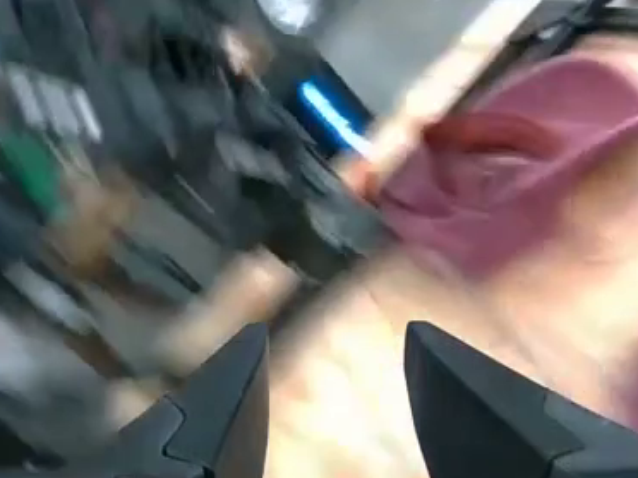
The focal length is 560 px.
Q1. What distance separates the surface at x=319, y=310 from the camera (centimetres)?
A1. 58.5 centimetres

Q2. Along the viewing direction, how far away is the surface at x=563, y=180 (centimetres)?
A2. 46.2 centimetres

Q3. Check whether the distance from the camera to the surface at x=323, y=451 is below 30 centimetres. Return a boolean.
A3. false

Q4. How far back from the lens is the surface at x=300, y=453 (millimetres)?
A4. 492 millimetres

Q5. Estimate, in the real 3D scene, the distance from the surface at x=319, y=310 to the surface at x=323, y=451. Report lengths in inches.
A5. 6.0 inches

